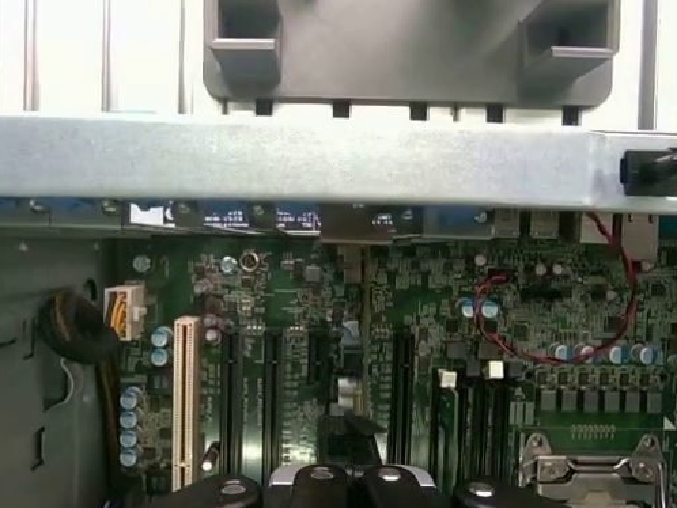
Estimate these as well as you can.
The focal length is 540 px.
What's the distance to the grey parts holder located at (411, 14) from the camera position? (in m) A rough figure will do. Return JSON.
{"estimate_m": 0.28}
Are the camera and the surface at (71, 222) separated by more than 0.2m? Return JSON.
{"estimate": false}
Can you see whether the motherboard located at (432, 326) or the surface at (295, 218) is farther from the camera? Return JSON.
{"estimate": "motherboard located at (432, 326)"}
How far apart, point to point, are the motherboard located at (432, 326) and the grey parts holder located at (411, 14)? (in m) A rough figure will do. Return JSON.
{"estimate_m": 0.16}
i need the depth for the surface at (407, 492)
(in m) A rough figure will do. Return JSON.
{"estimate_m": 0.10}
